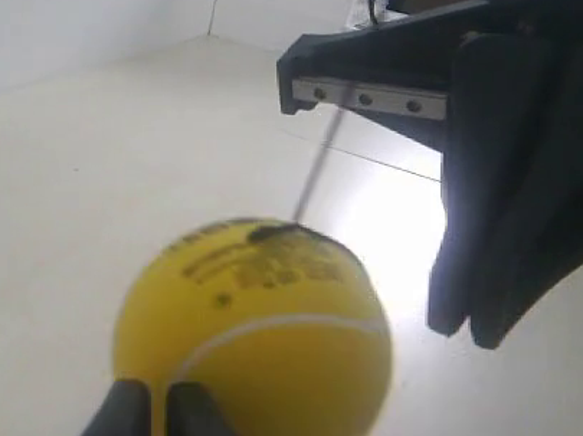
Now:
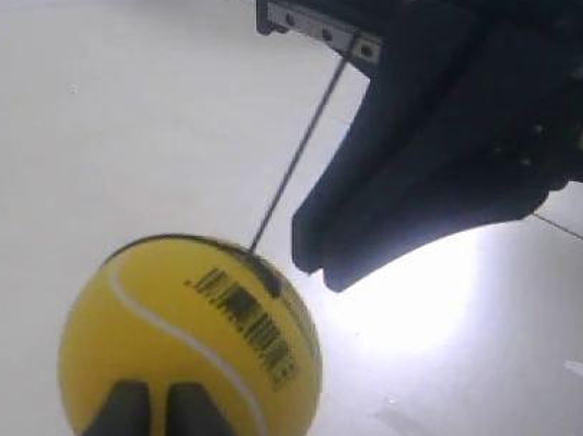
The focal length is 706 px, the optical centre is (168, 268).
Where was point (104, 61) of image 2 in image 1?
[103, 129]
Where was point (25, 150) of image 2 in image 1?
[43, 239]
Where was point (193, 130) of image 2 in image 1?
[203, 187]
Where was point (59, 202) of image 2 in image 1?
[86, 290]
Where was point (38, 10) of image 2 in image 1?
[31, 87]
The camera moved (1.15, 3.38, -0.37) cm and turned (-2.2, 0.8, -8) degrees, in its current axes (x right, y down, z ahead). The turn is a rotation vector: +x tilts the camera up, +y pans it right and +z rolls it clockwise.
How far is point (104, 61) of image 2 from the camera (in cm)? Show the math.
Match in image 1: (103, 129)
Lens distortion: small
Corrected for the turn = (103, 129) rotated by (2.2, -0.8, 8) degrees = (115, 92)
Parallax in y = 92 - 61 = 31 px
Pixels from centre = 92 - 268 = -176 px
Depth = (focal length · move down - pixels from centre · move ahead) / parallax = (706 · 3.38 - (-176) · (-0.37)) / 31 = (2386.28 - 65.12) / 31 = 2321.16 / 31 = 74.9 cm
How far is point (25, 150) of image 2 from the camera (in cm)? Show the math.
Match in image 1: (43, 239)
Lens distortion: small
Corrected for the turn = (43, 239) rotated by (2.2, -0.8, 8) degrees = (40, 194)
Parallax in y = 194 - 150 = 44 px
Pixels from centre = 194 - 268 = -74 px
Depth = (focal length · move down - pixels from centre · move ahead) / parallax = (706 · 3.38 - (-74) · (-0.37)) / 44 = (2386.28 - 27.38) / 44 = 2358.9 / 44 = 53.6 cm
